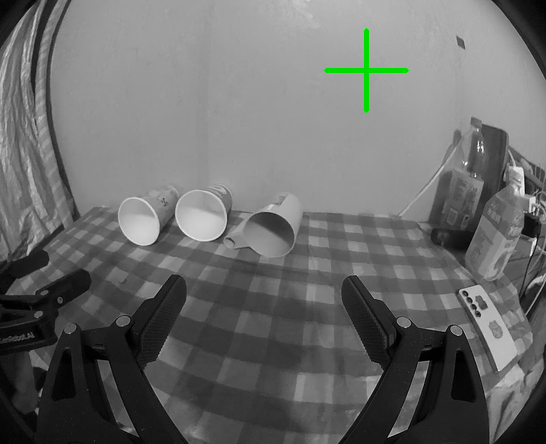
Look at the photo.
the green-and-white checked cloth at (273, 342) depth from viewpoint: 18.4 centimeters.
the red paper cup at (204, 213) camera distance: 39.2 centimeters.
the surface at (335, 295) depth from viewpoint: 23.6 centimeters.
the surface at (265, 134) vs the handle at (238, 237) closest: The handle at (238, 237).
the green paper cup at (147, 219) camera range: 36.1 centimeters.
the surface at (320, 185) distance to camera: 39.3 centimeters.
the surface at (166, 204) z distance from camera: 34.7 centimeters.
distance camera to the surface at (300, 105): 32.5 centimeters.
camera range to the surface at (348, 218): 40.3 centimeters.
